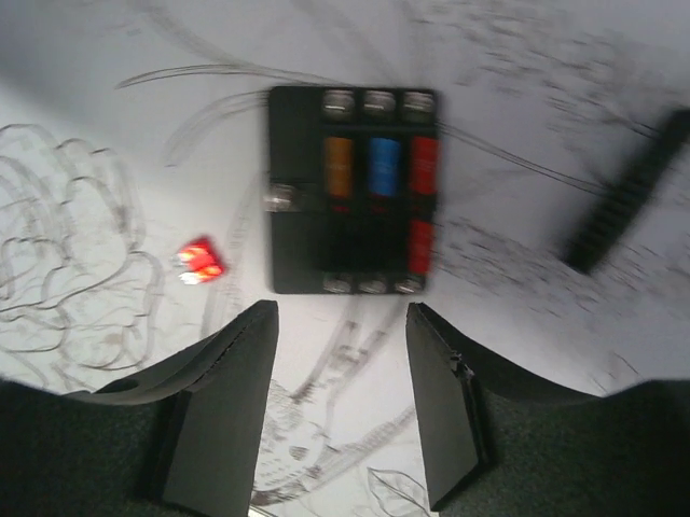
The camera sees the surface at (154, 378) at a depth of 7.8 cm.
The z-distance from the camera to the surface at (252, 215) is 18.1 cm.
As the crow flies, the surface at (306, 210) to the surface at (308, 30) is 6.9 cm.
